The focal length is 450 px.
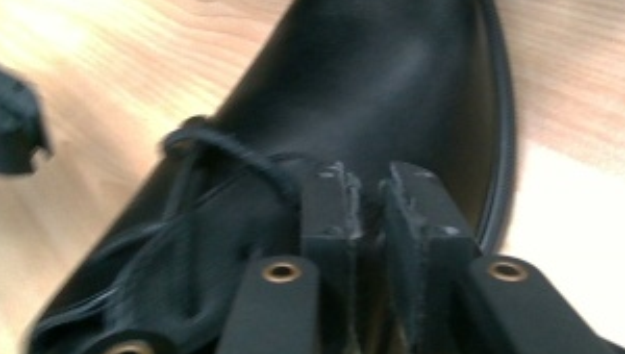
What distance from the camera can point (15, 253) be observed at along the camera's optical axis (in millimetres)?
296

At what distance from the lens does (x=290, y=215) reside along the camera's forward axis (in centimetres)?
10.1

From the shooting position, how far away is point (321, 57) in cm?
14.6

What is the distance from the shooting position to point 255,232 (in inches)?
3.90

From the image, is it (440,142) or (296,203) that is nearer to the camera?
(296,203)

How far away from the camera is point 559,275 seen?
5.72 inches

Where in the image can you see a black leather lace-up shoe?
(390, 61)

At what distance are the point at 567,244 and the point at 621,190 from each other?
25 mm

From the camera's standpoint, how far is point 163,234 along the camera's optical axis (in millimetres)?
97

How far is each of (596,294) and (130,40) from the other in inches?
11.91

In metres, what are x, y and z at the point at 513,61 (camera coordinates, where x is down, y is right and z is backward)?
(-0.046, 0.080, -0.176)

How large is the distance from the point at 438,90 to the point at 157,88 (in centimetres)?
20.1

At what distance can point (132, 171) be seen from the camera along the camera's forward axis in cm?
26.5

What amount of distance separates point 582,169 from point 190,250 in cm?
13.3

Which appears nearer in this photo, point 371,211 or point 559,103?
point 371,211

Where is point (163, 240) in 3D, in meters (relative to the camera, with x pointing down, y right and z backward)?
(0.013, -0.031, -0.096)

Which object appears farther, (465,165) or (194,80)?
(194,80)

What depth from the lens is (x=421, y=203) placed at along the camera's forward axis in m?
0.082
